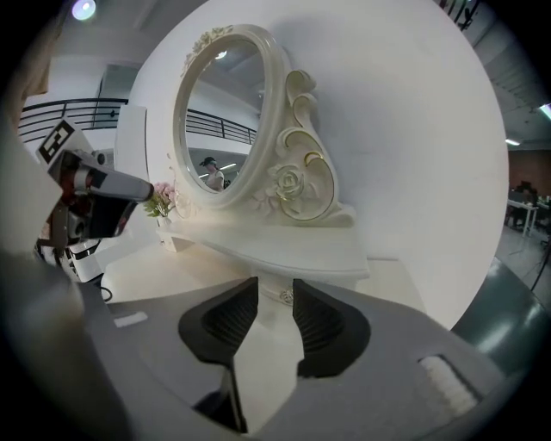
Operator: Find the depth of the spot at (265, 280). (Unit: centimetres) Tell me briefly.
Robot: About 19.5 cm.
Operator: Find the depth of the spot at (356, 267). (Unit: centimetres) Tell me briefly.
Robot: About 12.6 cm.
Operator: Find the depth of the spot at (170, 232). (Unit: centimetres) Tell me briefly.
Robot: About 37.8 cm.
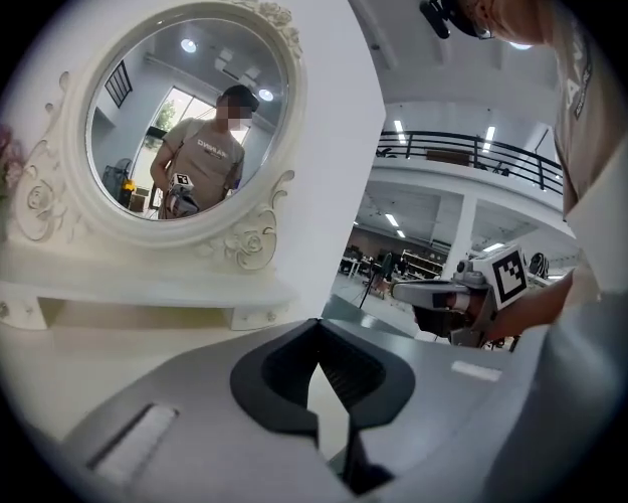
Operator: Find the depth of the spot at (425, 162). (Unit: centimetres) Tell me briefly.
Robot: About 203.7 cm.
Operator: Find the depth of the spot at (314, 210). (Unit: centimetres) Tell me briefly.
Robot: About 56.1 cm.
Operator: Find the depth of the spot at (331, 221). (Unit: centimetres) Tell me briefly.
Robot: About 68.5 cm.
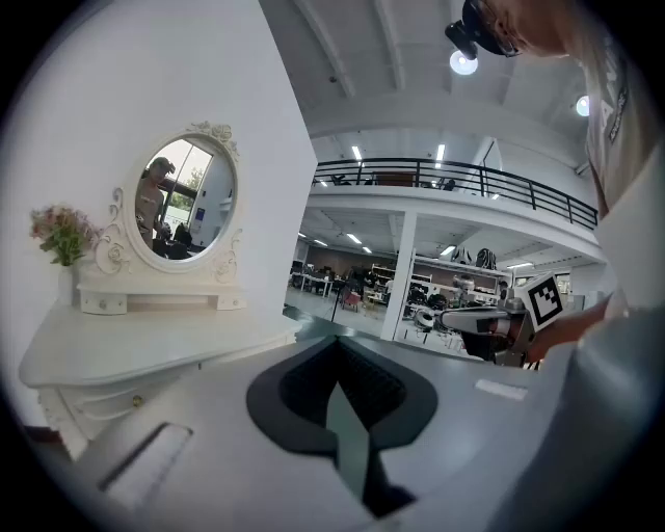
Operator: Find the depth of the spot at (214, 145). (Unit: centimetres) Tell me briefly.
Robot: About 53.2 cm.
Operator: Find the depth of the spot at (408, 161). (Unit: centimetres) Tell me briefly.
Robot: About 292.6 cm.
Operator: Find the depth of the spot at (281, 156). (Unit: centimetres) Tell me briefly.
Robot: About 93.3 cm.
